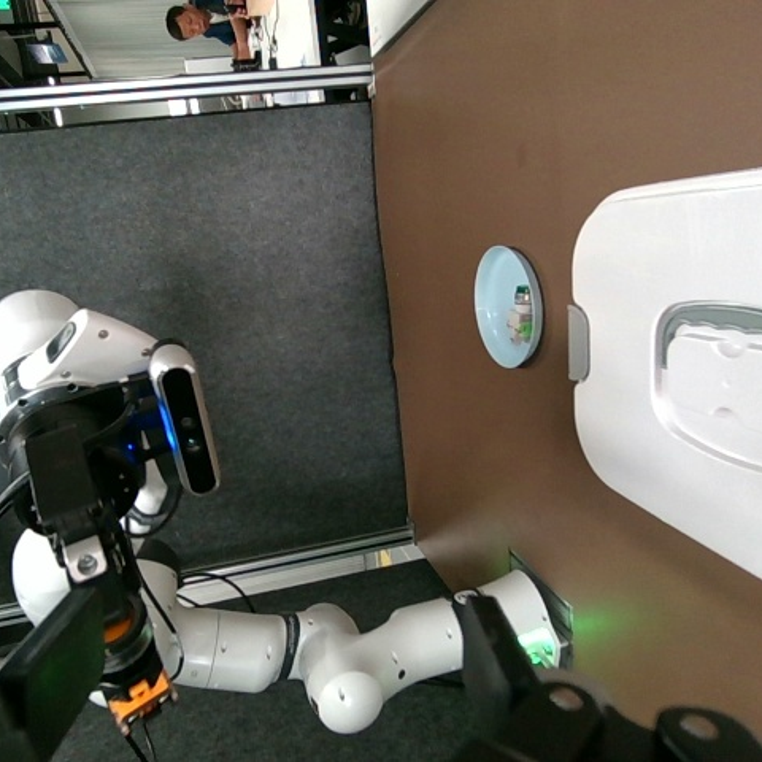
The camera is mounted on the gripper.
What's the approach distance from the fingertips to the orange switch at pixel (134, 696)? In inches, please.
Around 7.1 inches to go.
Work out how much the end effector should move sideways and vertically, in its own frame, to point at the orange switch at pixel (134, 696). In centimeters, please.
Shift 10.3 centimeters to the left and 14.6 centimeters down.
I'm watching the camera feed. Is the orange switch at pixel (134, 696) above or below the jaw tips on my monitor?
The orange switch at pixel (134, 696) appears below the jaw tips in the shot.
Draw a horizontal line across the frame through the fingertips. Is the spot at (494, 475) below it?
No.
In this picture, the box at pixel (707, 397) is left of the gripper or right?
It's right for the box at pixel (707, 397).
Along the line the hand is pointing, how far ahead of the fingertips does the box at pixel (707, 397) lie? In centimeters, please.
It's 22.2 centimeters.
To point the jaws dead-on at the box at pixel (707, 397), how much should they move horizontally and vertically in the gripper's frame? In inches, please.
The alignment correction needed for the box at pixel (707, 397) in the tool frame is 9.9 inches to the right and 1.0 inches up.
